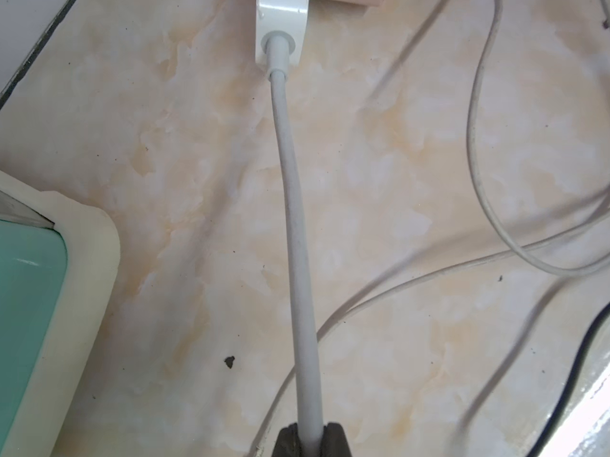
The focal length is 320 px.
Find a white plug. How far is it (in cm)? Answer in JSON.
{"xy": [281, 16], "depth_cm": 15.3}
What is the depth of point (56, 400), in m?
0.18
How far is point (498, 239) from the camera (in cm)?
17.2
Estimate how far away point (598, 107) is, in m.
0.17
